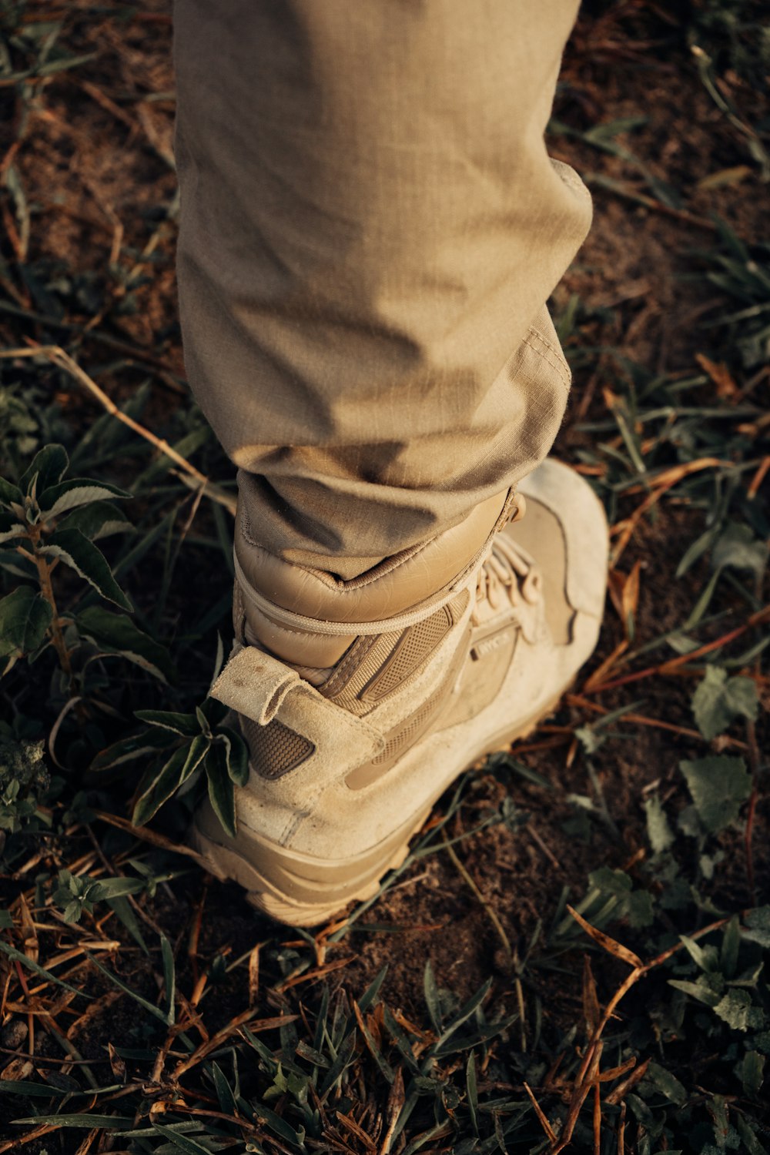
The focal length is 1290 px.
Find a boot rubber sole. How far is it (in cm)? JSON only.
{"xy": [339, 877], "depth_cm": 66.4}
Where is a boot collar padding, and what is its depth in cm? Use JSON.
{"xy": [376, 584], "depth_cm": 55.7}
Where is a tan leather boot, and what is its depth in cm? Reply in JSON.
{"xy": [393, 686], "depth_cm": 61.5}
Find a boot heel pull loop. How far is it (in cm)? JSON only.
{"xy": [254, 684], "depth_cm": 57.7}
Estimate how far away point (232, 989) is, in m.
0.678
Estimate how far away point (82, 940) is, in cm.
67.5
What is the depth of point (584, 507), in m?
0.802
